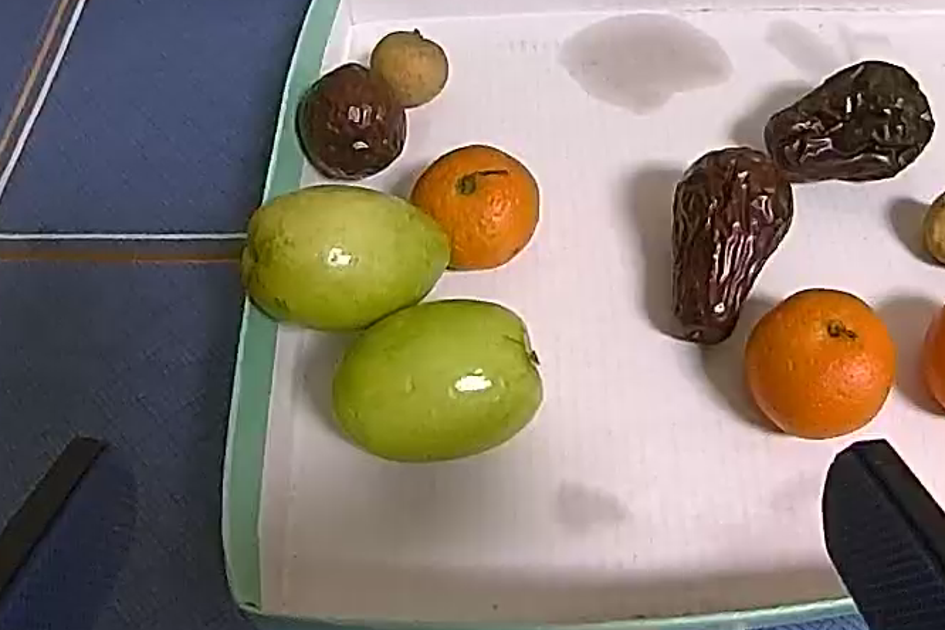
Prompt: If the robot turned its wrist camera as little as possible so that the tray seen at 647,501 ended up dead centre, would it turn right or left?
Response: right

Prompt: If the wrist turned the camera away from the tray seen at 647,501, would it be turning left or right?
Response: left

